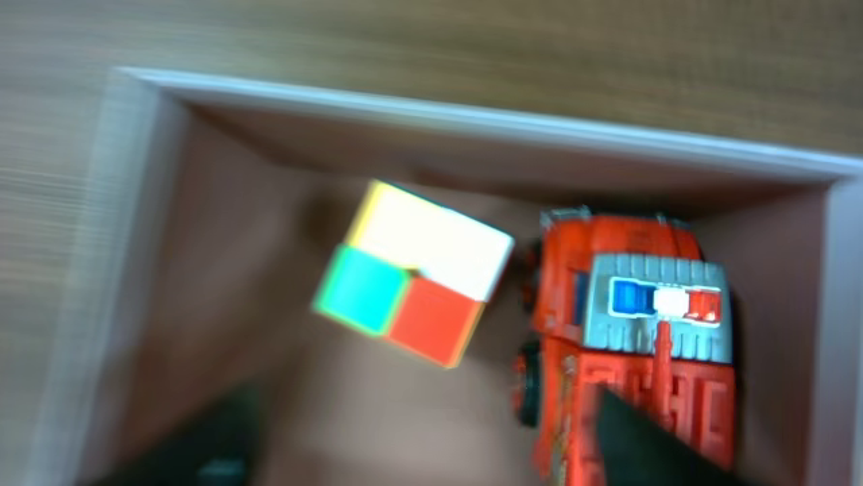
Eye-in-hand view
From the camera's perspective, should a hand pushing the red toy sideways away from the gripper start on its right or left side?
left

If you walked around to the far side and faced the camera, would the colour-tiled cube at pixel [421, 257] be on your right or left relative to the red toy?
right

